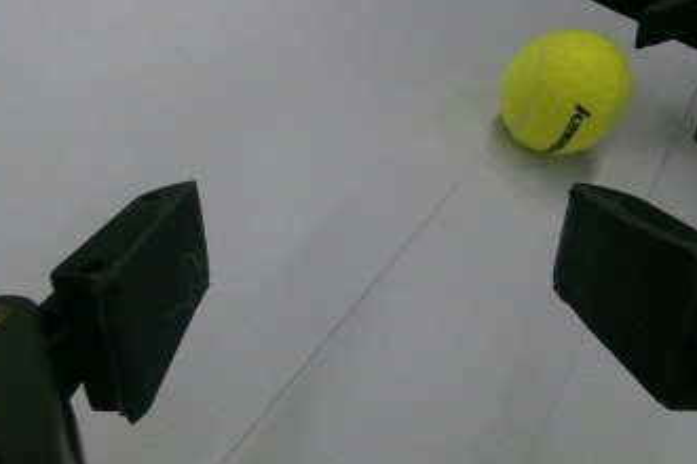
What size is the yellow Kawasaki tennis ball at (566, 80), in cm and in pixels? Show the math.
Real size ≈ 6.3 cm
Edges: (566, 30), (566, 152)
Apparent size = 152 - 30 = 122 px
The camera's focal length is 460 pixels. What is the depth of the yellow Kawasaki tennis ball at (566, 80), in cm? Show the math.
Depth = focal length * real size / apparent size = 460 * 6.3 / 122 = 23.8 cm
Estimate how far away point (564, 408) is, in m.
0.20
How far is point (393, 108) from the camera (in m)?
0.28
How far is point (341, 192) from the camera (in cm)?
23.4
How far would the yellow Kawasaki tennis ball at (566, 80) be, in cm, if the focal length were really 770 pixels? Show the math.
Depth = focal length * real size / apparent size = 770 * 6.3 / 122 = 39.8 cm
